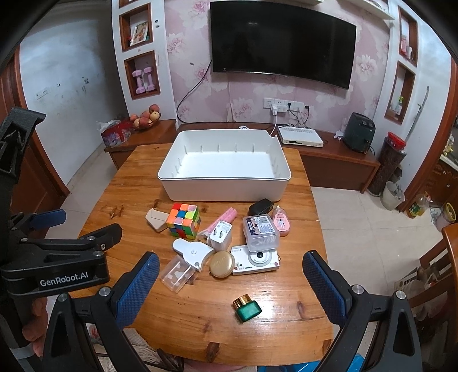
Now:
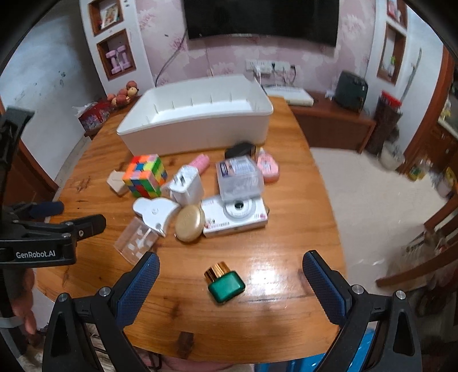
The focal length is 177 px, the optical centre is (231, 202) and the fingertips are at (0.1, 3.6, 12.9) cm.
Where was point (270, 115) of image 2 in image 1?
[287, 180]
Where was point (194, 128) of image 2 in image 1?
[226, 185]
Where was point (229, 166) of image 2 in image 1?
[254, 223]
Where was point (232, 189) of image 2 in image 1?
[256, 243]
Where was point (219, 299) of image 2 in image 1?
[244, 319]
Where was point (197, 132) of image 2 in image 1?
[228, 189]
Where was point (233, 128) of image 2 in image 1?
[256, 189]
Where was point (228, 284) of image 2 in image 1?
[250, 309]
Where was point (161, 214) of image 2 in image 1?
[199, 255]
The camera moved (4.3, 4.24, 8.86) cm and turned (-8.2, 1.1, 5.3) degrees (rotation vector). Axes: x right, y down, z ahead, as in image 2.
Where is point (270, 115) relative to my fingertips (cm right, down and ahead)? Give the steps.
Same point in image 1: (287, 180)
Lens distortion: too large to triangulate
Estimated depth ≈ 28.1 cm
Right of the camera ≈ 6.8 cm
Down from the camera ≈ -15.3 cm
Offset = (right, down, depth) - fingertips = (6.8, -15.3, 28.1) - (0.1, 3.6, 12.9) = (6.7, -18.9, 15.2) cm
Between the fingers? no
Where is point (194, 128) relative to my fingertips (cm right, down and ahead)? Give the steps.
Same point in image 1: (226, 185)
Lens distortion: too large to triangulate
Estimated depth ≈ 29.1 cm
Right of the camera ≈ -6.6 cm
Down from the camera ≈ -13.2 cm
Offset = (right, down, depth) - fingertips = (-6.6, -13.2, 29.1) - (0.1, 3.6, 12.9) = (-6.7, -16.8, 16.2) cm
Between the fingers? no
